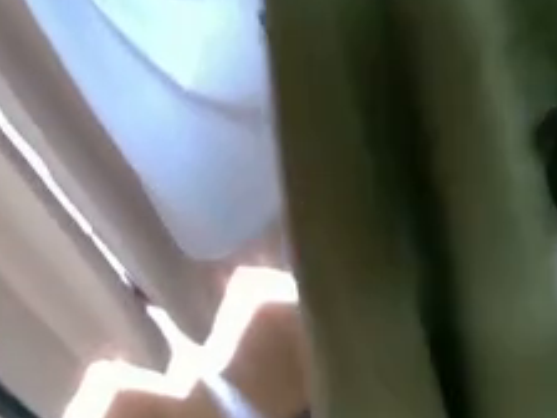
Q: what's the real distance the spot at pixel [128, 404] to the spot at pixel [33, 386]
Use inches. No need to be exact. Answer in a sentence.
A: The estimated distance from the spot at pixel [33, 386] to the spot at pixel [128, 404] is 5 in.
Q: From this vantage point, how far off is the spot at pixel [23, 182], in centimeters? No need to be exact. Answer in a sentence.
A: The camera is separated from the spot at pixel [23, 182] by 83 cm.
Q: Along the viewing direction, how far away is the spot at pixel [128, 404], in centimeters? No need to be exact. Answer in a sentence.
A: From the lens, the spot at pixel [128, 404] is about 113 cm away.
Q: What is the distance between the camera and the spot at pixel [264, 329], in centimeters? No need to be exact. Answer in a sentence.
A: Along the camera's viewing axis, the spot at pixel [264, 329] is 114 cm out.
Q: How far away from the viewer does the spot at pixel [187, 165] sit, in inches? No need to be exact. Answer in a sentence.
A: The spot at pixel [187, 165] lies at roughly 28 in from the camera.
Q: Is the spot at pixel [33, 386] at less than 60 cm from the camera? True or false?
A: False
